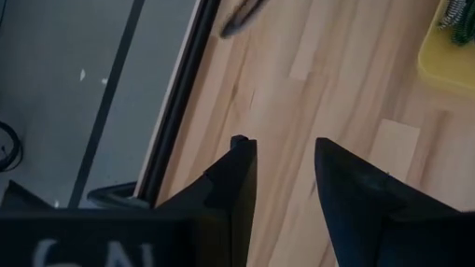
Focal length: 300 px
The yellow tray at column 463, row 70: how far in front of the fingers, along the direction the hand points? Use a full sentence.
Projected onto the approach axis, the distance from the fingertips to the yellow tray at column 463, row 70 comes to 0.214 metres.
so is the yellow tray at column 463, row 70 left of the tool tip or what
Answer yes or no.
No.
